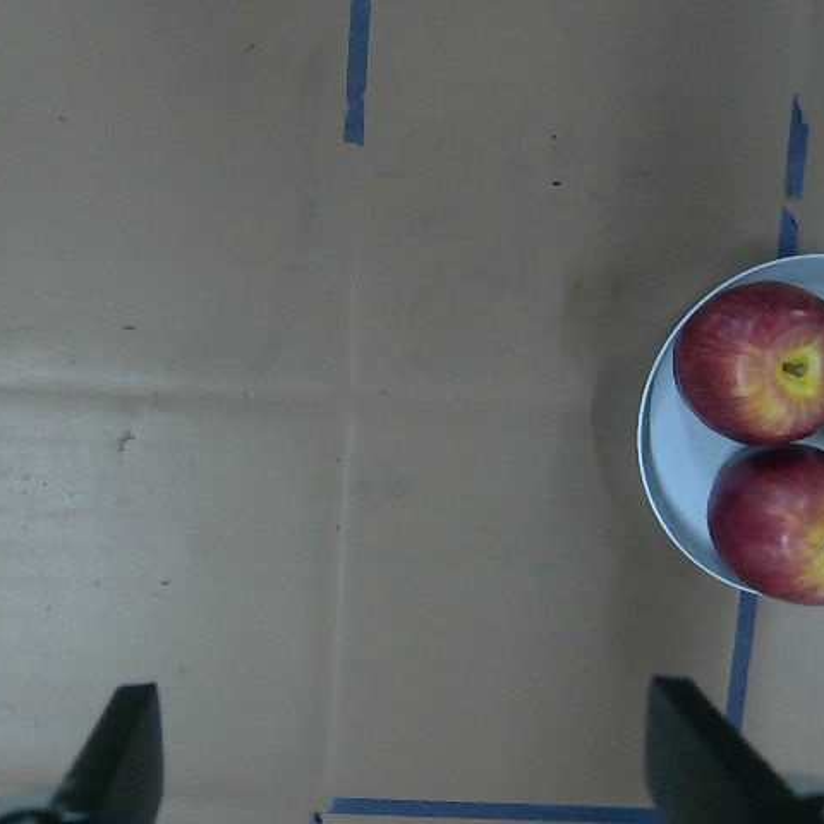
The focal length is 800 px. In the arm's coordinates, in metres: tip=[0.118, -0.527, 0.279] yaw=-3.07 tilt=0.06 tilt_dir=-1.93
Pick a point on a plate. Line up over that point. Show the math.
Plate: at (682, 454)
Where the gripper would land: (354, 494)
Gap right in the picture ≈ 0.177 m
Gap up in the picture ≈ 0.019 m
Picture right, in the arm's axes = (cos(yaw), sin(yaw)) = (cos(-3.07), sin(-3.07)) = (-0.997, -0.072)
Picture up, in the arm's axes = (-sin(yaw), cos(yaw)) = (0.072, -0.997)
Move = gap right · picture right + gap up · picture up = 0.177 · (-0.997, -0.072) + 0.019 · (0.072, -0.997) = (-0.175, -0.032) m
Goal = tip + move = (0.118, -0.527) + (-0.175, -0.032) = (-0.057, -0.559) m
Distance to move = √((-0.175)² + (-0.032)²) = 0.178 m
Lined up to begin with (within 0.02 m)? 0.178 ≥ 0.02, so no
